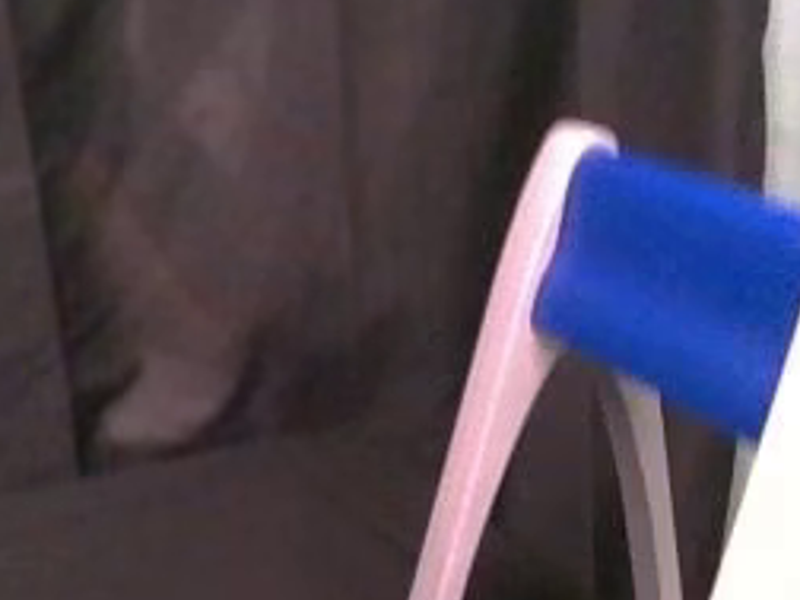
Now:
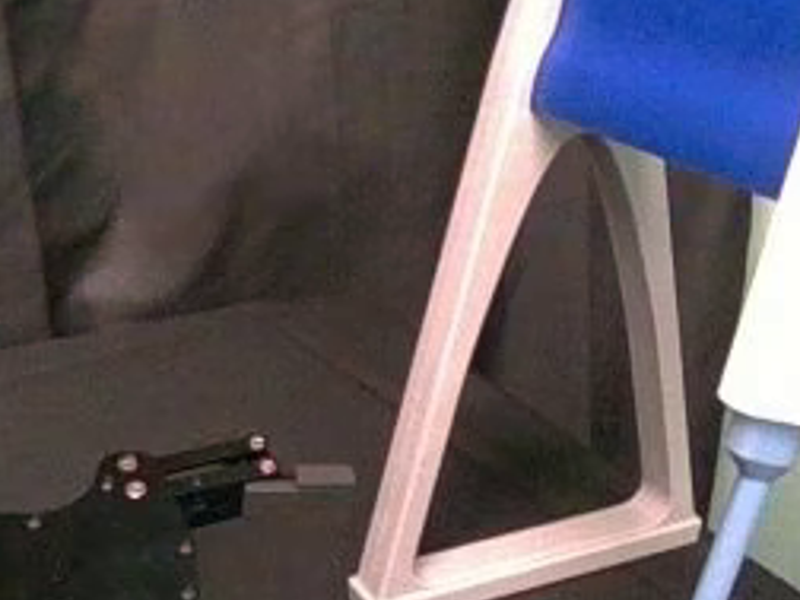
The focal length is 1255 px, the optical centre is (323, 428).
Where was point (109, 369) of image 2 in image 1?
[136, 514]
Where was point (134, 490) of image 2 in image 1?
out of view
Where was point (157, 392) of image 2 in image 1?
[182, 538]
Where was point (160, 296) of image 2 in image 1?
[184, 433]
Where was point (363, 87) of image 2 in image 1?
[376, 239]
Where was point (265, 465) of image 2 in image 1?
out of view
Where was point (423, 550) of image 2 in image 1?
out of view
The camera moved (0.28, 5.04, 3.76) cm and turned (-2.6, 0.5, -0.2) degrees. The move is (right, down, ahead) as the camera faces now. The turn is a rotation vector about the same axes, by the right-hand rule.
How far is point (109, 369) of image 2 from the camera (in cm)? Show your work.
Same point in image 1: (136, 514)
Lens distortion: small
Without the rotation = (136, 514) rotated by (2.6, -0.5, 0.2) degrees = (125, 456)
Parallax in y = 456 − 369 = 87 px
Pixels from centre = 456 − 428 = 28 px
Depth = (focal length × move down − pixels from centre × move ahead) ÷ parallax = (1255 × 5.04 − 28 × 3.76) ÷ 87 = (6325.2 − 105.28) ÷ 87 = 6219.92 ÷ 87 = 71.5 cm
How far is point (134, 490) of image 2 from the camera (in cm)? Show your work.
Same point in image 1: out of view, so can't triangulate
Depth by eye ≈ 36.1 cm
